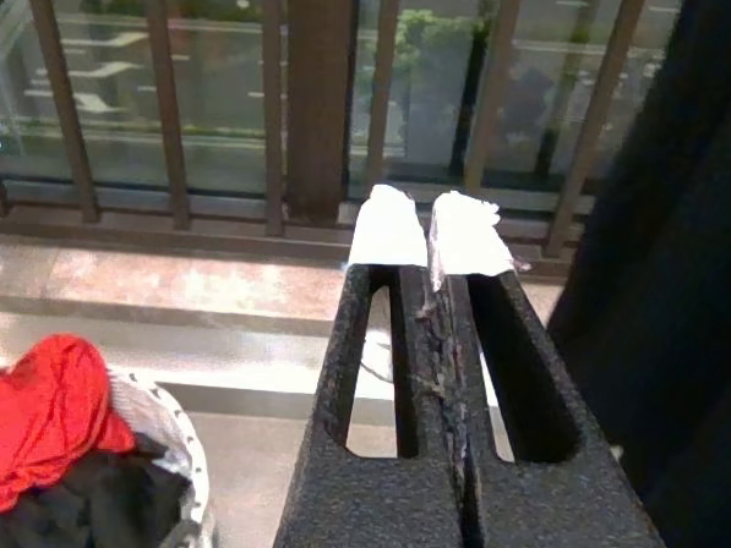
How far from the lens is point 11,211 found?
1132 mm

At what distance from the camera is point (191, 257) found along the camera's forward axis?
1127 mm

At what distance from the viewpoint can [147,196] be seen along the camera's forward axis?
112.4cm

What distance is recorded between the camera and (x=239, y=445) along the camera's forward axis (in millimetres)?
1249

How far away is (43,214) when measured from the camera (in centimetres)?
112.6

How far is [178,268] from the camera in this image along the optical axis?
1.11 metres

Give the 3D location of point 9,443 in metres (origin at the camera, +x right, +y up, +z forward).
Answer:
(-0.371, -0.176, 0.828)

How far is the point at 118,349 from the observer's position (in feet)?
4.04

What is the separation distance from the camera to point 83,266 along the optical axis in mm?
1107

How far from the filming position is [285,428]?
1.26 metres

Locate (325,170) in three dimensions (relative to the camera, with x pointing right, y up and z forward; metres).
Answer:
(-0.053, 0.137, 1.049)

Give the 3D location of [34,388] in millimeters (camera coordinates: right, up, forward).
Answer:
(-360, -124, 865)
